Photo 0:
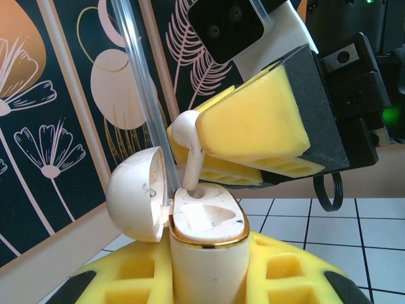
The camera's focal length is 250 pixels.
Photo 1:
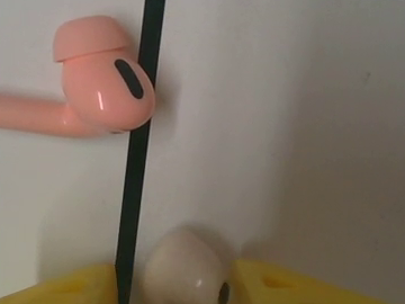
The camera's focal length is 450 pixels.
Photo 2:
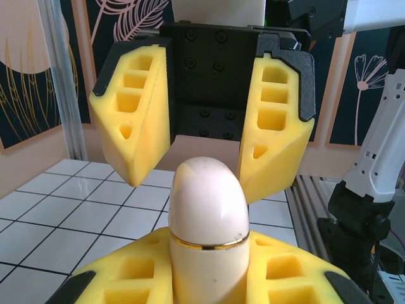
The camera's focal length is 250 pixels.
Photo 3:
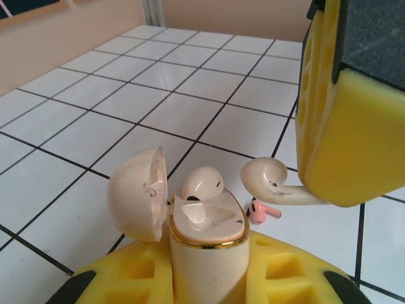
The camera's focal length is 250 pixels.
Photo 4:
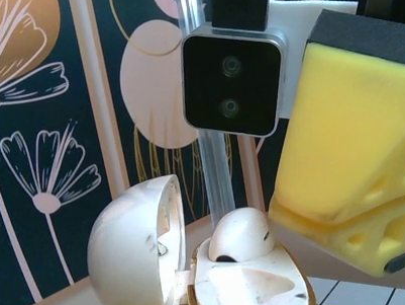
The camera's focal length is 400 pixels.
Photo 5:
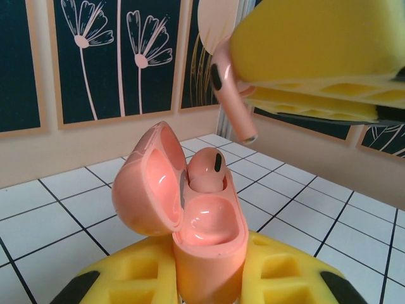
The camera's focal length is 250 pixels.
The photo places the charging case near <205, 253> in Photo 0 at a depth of 5.8 centimeters.
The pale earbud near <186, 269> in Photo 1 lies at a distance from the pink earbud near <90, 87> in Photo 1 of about 4.8 centimeters.
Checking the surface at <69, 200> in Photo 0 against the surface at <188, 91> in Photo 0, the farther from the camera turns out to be the surface at <188, 91> in Photo 0.
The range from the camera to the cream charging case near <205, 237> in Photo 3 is 6.0 centimeters.
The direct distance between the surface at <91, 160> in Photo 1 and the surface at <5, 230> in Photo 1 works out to 2.3 centimeters.
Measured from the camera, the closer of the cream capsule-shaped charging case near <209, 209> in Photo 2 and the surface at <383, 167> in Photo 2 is the cream capsule-shaped charging case near <209, 209> in Photo 2.
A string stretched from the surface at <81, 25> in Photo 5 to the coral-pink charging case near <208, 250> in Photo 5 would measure 55.4 centimeters.
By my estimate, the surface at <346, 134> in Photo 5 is 72.0 centimeters from the camera.
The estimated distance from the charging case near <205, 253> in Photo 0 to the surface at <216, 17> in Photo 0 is 14.3 centimeters.
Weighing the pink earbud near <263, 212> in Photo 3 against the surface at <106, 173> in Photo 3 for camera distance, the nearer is the pink earbud near <263, 212> in Photo 3.
